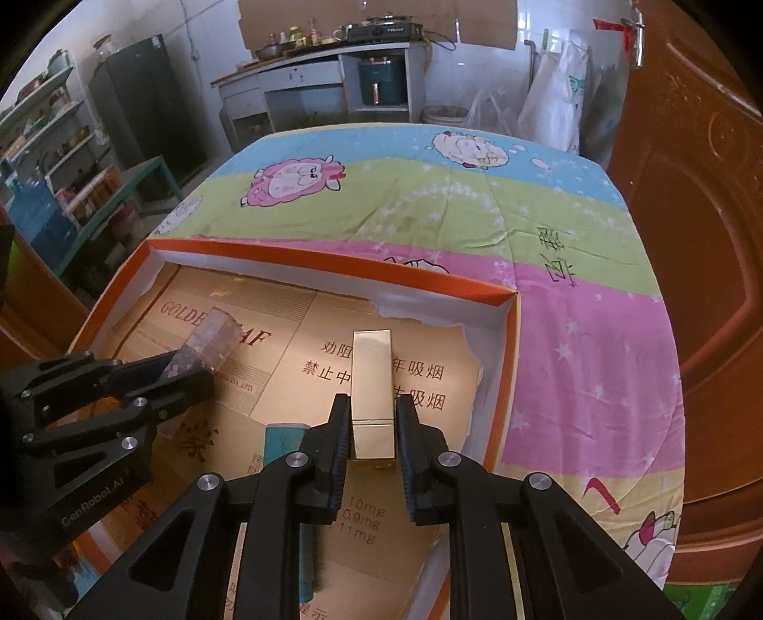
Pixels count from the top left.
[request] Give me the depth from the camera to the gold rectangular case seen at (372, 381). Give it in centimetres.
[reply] 12.1
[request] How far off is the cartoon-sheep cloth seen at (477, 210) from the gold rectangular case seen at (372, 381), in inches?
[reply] 6.7
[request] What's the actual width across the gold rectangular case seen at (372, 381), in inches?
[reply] 0.7
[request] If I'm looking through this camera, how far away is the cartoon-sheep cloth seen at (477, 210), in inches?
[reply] 8.4
